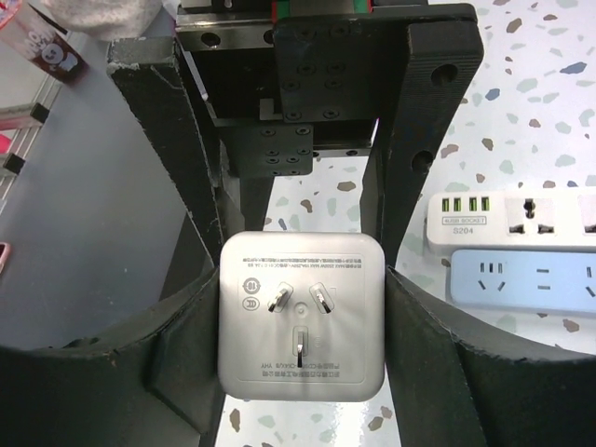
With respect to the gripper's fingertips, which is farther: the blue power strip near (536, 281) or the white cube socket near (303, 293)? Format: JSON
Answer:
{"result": "blue power strip"}
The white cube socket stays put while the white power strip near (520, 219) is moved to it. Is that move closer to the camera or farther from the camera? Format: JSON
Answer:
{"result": "closer"}
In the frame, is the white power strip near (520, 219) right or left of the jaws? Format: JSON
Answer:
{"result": "right"}
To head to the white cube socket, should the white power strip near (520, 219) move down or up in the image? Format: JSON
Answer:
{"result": "down"}
